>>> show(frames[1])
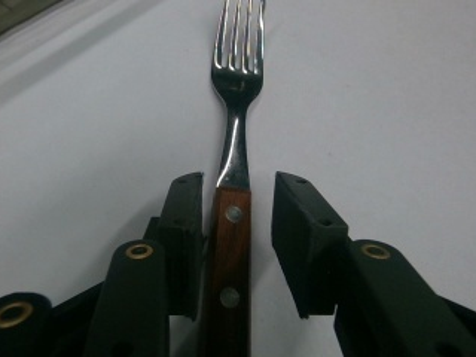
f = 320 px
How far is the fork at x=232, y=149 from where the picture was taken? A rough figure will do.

approx. 13 cm

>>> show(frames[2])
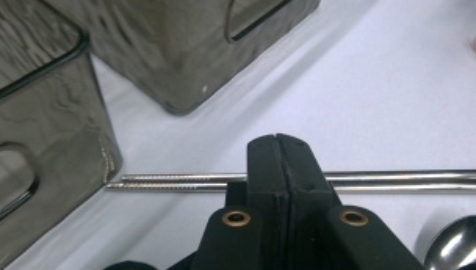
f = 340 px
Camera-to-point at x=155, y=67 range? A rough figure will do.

approx. 17 cm

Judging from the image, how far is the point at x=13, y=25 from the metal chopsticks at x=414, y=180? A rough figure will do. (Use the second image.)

approx. 21 cm

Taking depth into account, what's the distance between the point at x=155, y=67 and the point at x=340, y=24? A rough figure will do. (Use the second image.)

approx. 15 cm

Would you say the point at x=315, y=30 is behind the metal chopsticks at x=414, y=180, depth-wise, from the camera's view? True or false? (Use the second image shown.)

true

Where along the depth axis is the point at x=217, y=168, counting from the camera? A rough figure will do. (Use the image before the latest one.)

approx. 13 cm

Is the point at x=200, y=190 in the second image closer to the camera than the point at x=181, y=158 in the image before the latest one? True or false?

false

